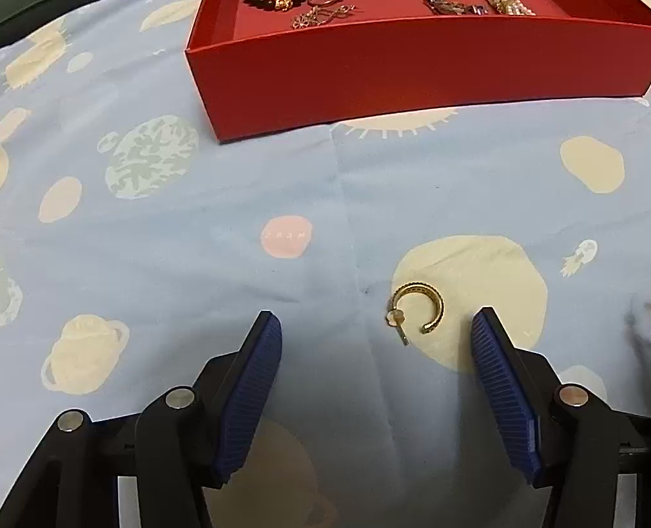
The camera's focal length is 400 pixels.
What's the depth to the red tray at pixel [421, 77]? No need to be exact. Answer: The red tray at pixel [421, 77] sits about 15 cm away.
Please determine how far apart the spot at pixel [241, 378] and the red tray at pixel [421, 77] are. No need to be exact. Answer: Looks like 13 cm.
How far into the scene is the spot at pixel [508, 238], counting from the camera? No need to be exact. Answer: Close to 13 cm.
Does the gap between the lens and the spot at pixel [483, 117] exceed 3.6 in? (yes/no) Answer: Yes.
